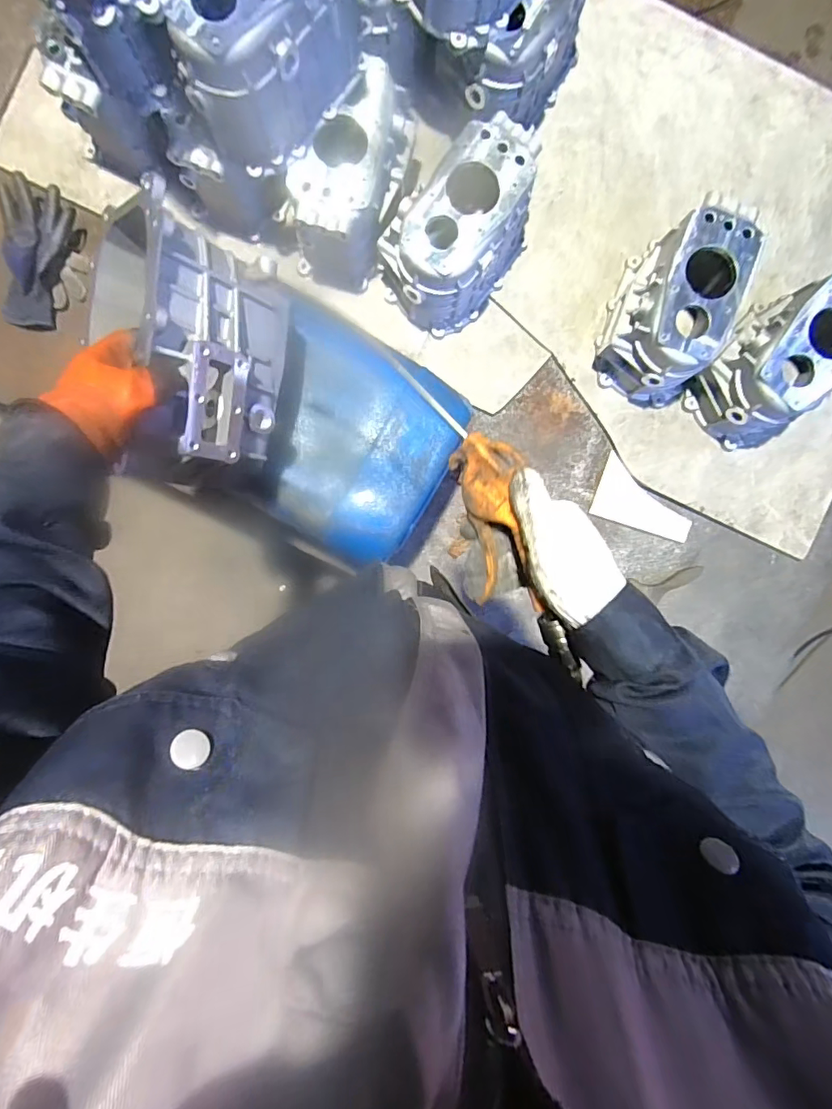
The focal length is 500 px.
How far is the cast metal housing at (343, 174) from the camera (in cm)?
79.0
